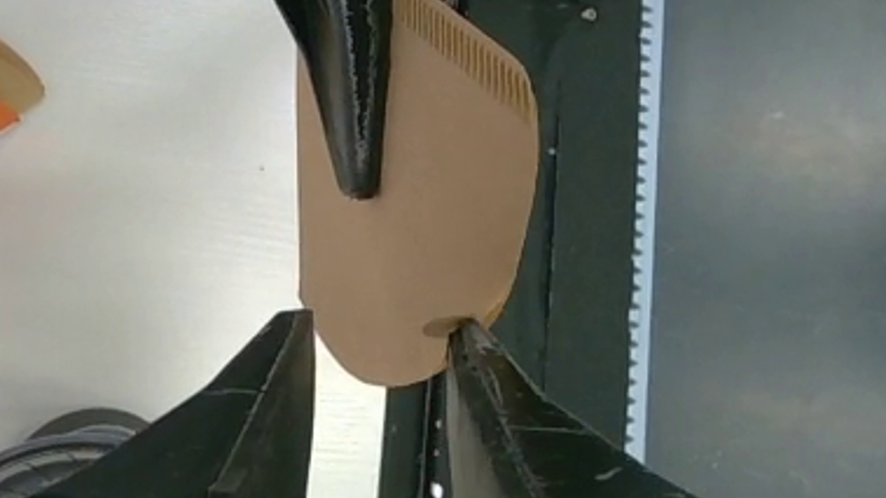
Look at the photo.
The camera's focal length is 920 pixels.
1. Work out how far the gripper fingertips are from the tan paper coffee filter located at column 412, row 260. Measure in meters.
0.021
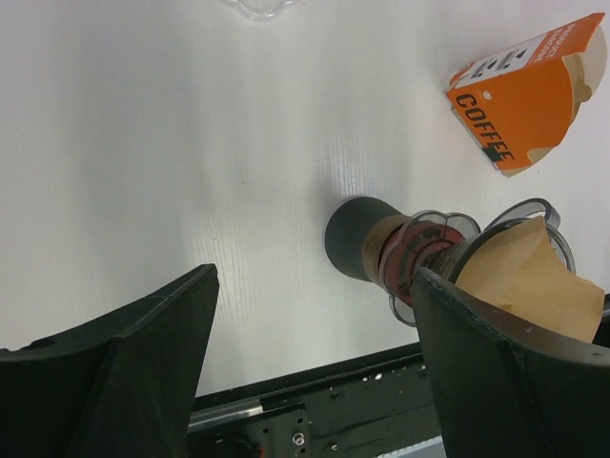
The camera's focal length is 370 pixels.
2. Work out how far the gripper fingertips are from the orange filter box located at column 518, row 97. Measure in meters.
0.320
